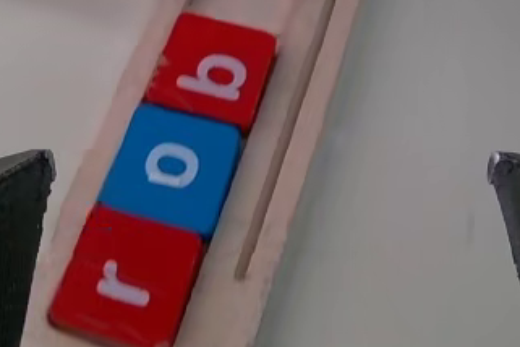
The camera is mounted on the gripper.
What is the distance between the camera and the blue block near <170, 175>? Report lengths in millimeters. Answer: 170 mm
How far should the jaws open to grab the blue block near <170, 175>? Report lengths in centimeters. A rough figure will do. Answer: 3 cm
